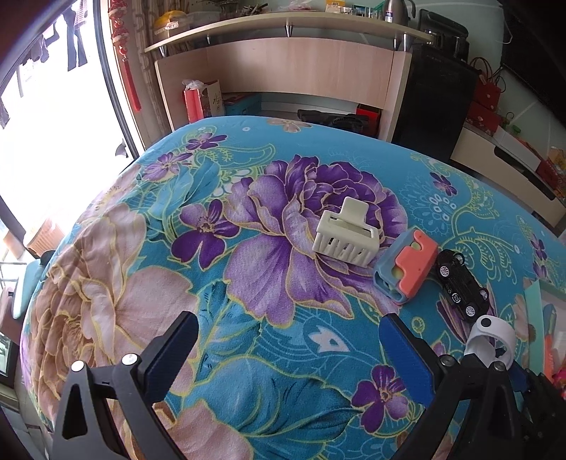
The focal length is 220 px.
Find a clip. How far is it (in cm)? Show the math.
Position in the image: (345, 234)
Edge pixels: (319, 220), (379, 240)
Size in pixels = sqrt((379 - 319)**2 + (240 - 220)**2) = 63 px
Real size ~ 5.0 cm
Depth = focal length * real size / size in pixels = 220 * 5.0 / 63 = 17.5 cm
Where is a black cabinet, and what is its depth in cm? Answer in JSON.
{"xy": [435, 106], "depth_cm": 72.3}
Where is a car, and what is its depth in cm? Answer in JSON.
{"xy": [460, 283], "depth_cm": 14.3}
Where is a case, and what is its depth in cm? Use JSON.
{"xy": [407, 265], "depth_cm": 15.5}
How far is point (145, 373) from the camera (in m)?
0.057
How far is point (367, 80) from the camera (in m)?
0.891
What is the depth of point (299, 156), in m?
0.268
